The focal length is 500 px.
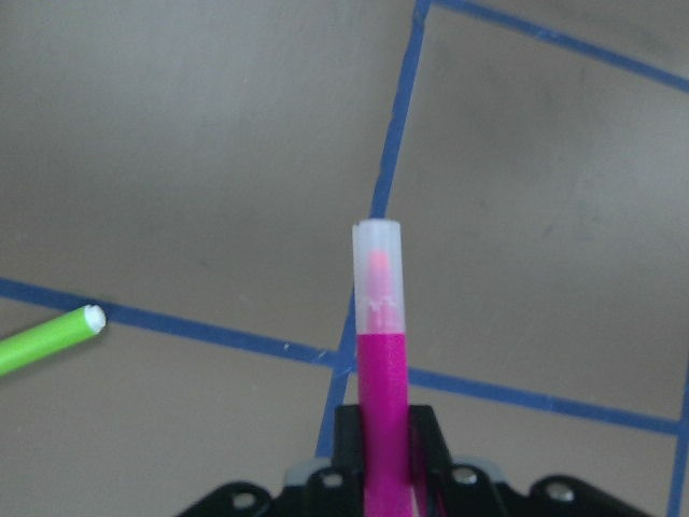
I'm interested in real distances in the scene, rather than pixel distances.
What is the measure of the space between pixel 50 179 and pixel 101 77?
0.065 meters

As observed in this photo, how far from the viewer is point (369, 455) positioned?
141 millimetres

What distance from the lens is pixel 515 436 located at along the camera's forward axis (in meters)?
0.311

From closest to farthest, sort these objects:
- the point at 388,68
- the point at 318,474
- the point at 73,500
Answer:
1. the point at 318,474
2. the point at 73,500
3. the point at 388,68

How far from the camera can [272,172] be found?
11.67 inches

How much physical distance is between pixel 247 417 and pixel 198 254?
9.6cm

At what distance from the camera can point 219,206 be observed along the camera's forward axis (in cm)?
28.9

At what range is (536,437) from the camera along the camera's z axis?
0.313m

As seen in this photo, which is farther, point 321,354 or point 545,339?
point 545,339

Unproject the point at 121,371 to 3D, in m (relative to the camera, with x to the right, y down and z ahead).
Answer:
(-0.122, 0.061, 0.272)

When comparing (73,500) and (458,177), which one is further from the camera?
(458,177)

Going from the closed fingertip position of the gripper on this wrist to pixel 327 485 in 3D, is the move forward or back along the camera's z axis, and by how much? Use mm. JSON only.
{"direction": "back", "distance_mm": 49}

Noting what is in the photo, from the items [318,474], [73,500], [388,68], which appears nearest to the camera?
[318,474]

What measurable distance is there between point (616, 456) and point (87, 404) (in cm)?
32.2

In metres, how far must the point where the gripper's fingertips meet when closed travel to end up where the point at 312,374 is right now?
0.135

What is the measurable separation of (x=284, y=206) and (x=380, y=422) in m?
0.179

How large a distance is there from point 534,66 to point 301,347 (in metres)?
0.240

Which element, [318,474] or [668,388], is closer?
[318,474]

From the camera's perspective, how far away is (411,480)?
141mm

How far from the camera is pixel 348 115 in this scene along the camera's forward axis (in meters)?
0.308

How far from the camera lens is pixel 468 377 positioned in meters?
0.308

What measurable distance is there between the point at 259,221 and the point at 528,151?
180 millimetres

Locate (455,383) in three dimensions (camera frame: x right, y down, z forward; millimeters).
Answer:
(67, 77, 306)

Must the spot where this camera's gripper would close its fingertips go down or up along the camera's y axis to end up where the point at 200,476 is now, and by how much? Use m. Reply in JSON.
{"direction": "down", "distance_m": 0.062}

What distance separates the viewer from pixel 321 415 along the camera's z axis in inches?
11.40

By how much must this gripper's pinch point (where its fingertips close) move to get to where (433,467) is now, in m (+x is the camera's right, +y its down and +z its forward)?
(0.009, -0.007, -0.039)

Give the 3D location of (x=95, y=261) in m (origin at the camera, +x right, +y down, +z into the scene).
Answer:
(-0.138, 0.001, 0.274)
